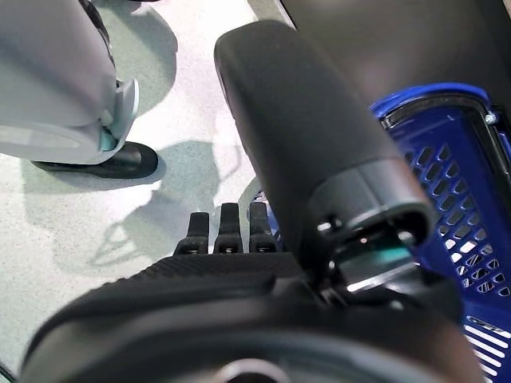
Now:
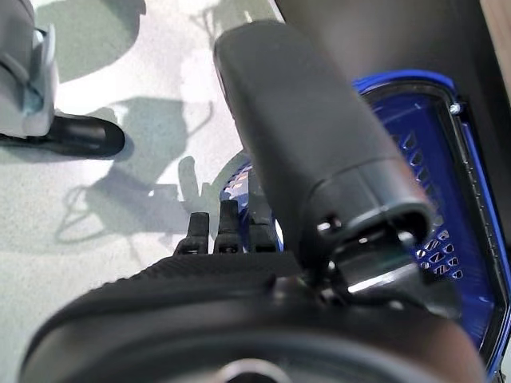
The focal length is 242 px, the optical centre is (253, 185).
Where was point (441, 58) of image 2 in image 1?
[471, 69]
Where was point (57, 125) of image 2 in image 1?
hidden
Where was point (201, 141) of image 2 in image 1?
[228, 160]
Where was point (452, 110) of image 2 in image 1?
[487, 120]
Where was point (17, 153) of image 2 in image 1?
[61, 177]
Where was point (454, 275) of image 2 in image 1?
[500, 292]
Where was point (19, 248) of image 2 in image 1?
[61, 265]
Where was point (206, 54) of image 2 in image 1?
hidden
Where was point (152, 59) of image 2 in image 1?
[183, 86]
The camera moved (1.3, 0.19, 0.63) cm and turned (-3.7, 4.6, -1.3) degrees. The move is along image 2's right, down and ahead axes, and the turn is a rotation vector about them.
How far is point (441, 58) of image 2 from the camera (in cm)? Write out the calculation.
In image 1: (471, 69)
Lens distortion: small
With the camera's turn undone = (471, 69) rotated by (3.7, -4.6, 1.3) degrees = (447, 62)
Parallax in x = 447 − 441 = 6 px, too small to triangulate
Depth by eye ≈ 29.4 cm
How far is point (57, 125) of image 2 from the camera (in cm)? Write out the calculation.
In image 1: hidden, so can't triangulate
Depth by eye ≈ 36.0 cm
